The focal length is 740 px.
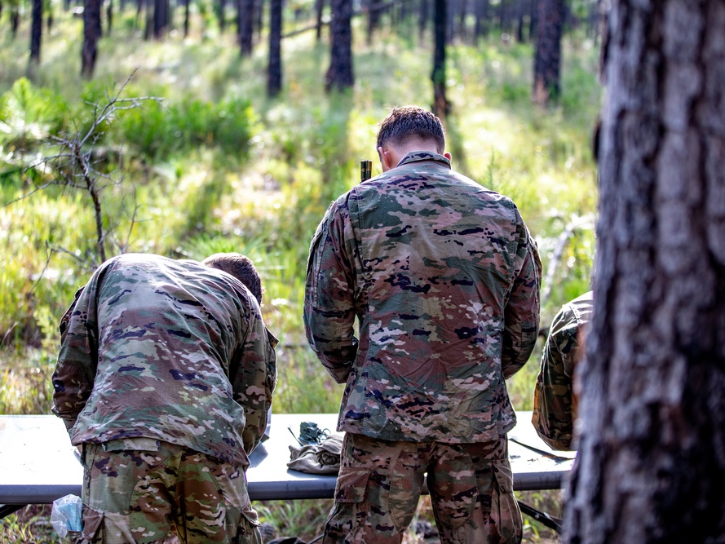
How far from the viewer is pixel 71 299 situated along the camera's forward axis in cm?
603

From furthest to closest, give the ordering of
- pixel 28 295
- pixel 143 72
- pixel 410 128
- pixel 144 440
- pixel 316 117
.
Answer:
pixel 143 72 → pixel 316 117 → pixel 28 295 → pixel 410 128 → pixel 144 440

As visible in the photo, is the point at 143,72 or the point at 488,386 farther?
the point at 143,72

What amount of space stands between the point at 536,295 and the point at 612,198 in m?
1.60

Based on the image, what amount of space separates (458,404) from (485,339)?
0.88 feet

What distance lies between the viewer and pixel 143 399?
254cm

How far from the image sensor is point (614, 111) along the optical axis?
148 cm

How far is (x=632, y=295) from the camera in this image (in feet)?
4.77

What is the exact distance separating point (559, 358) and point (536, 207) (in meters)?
5.51

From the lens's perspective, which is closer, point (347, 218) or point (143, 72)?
point (347, 218)

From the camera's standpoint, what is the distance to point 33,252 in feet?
21.3

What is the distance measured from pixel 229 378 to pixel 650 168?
2.05 m

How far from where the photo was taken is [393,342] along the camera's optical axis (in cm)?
280

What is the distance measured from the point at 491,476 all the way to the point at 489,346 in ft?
1.70

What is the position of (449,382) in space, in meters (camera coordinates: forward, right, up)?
(2.82, 0.33, -0.42)

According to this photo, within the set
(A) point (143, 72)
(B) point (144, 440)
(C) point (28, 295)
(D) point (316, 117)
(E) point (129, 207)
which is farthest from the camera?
(A) point (143, 72)

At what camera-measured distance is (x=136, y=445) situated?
2.50 meters

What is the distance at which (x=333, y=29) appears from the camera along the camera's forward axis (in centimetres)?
1466

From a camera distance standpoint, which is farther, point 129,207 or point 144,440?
point 129,207

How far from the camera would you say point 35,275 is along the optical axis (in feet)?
20.7

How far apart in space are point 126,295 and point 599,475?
72.2 inches

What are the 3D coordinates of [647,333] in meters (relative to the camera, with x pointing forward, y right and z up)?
(1.43, 0.55, -0.12)

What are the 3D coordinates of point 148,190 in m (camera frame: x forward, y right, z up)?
(8.34, -2.42, 0.92)
